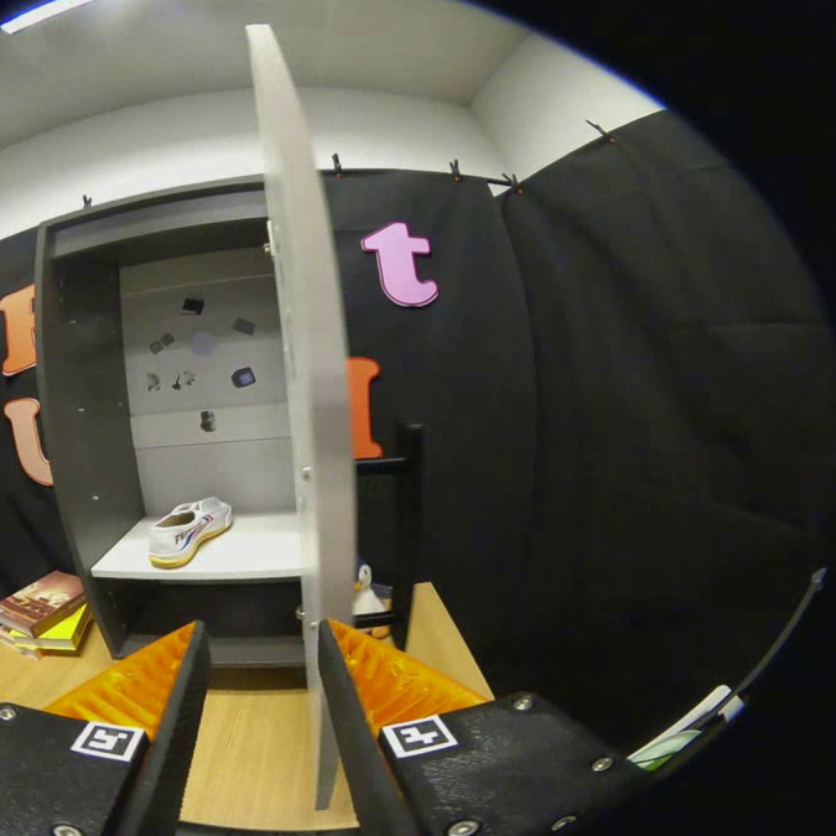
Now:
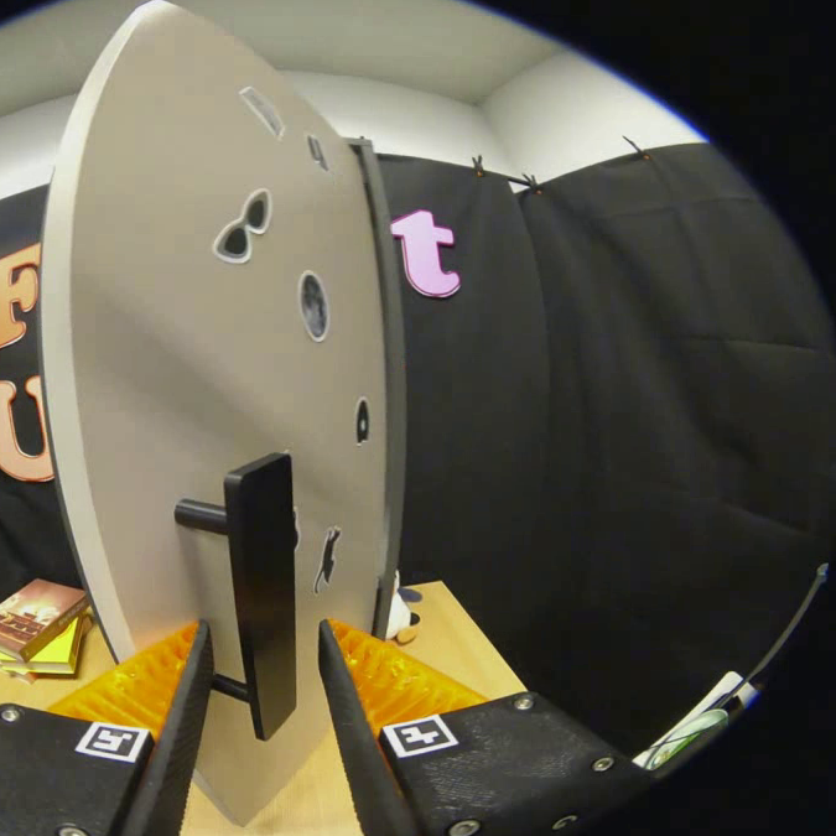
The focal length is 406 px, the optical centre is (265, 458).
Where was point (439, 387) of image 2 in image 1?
[419, 394]
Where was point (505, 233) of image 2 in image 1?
[485, 237]
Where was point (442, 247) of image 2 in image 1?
[418, 256]
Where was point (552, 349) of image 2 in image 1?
[539, 352]
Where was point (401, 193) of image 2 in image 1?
[377, 207]
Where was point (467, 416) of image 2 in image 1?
[450, 422]
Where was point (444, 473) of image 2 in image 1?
[429, 478]
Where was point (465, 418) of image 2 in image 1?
[448, 423]
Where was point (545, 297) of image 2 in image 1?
[530, 300]
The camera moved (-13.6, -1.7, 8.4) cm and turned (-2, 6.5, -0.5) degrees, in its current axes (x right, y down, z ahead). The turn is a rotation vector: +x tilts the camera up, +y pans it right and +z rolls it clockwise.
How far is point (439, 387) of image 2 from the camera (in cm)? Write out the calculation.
Same point in image 1: (419, 394)
Lens distortion: too large to triangulate
Estimated depth ~ 88.8 cm
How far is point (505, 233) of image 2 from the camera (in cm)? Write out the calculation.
Same point in image 1: (485, 237)
Lens distortion: too large to triangulate
Estimated depth ~ 78.6 cm
